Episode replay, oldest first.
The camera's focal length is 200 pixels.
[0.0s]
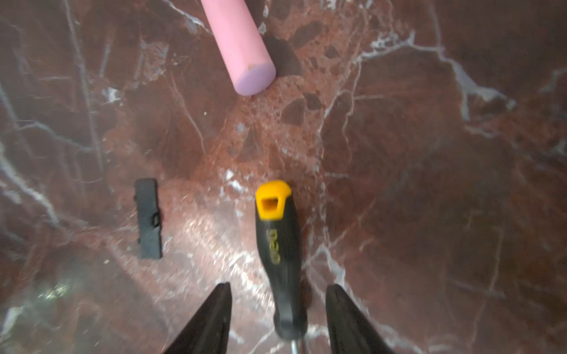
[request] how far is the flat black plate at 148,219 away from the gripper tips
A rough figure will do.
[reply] 11 centimeters.
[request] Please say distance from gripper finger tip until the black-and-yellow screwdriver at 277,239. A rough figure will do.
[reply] 2 centimeters.
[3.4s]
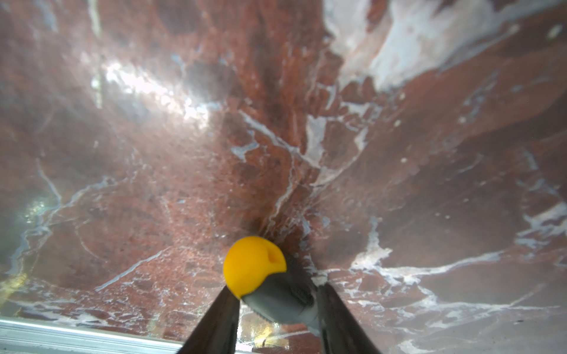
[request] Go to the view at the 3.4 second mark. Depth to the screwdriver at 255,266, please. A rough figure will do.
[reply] 8 centimeters.
